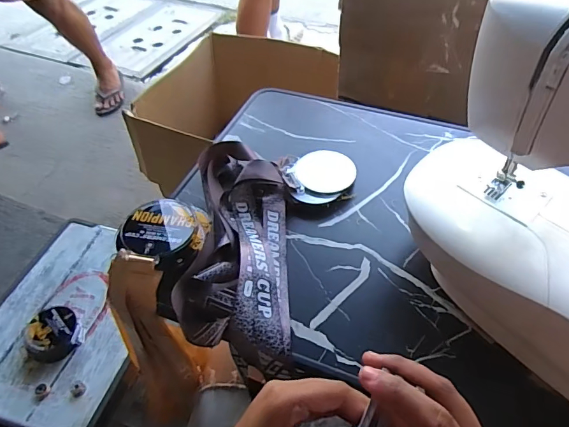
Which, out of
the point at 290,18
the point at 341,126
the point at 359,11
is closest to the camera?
the point at 341,126

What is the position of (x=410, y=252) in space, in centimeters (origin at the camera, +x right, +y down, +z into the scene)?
(13.8, 4.2, 44.7)

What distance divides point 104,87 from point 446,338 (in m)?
1.818

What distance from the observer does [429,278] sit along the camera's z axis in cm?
42.6

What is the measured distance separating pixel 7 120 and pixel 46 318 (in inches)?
58.55

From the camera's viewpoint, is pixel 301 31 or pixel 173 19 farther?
pixel 173 19

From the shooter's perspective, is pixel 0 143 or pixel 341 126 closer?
pixel 341 126

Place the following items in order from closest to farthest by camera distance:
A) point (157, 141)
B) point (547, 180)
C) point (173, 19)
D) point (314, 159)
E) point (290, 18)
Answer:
point (547, 180), point (314, 159), point (157, 141), point (290, 18), point (173, 19)

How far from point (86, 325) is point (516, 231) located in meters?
0.700

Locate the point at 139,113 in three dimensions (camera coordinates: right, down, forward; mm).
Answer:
(-380, -263, 1124)

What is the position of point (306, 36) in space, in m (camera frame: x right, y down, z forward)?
(0.122, -0.943, 2.213)

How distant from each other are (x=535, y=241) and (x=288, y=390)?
244mm

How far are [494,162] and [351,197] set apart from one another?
0.167m

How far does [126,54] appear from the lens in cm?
227.3

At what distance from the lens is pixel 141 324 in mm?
466

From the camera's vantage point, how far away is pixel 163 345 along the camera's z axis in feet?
1.667

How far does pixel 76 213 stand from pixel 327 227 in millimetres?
1150

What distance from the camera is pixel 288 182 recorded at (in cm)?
49.4

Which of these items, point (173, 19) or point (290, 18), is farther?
point (173, 19)

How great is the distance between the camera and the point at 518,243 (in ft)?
1.148

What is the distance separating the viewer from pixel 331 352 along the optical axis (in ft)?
1.270

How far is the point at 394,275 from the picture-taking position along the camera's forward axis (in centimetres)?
43.4

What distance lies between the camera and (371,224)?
479 millimetres
